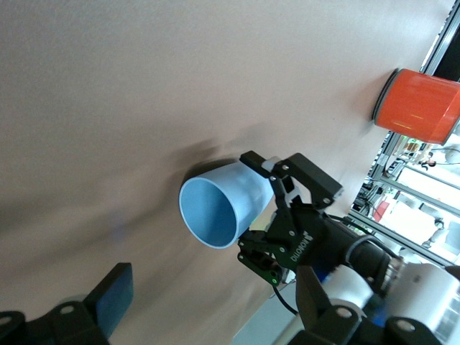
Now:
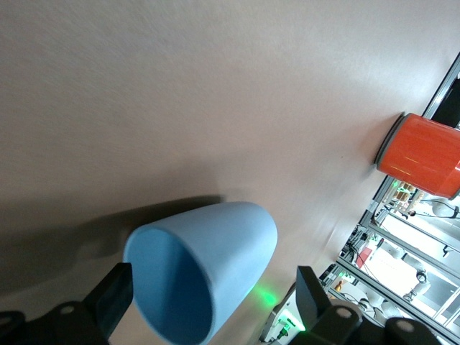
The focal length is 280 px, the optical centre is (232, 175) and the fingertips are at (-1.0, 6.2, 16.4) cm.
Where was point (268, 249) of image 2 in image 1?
[269, 191]
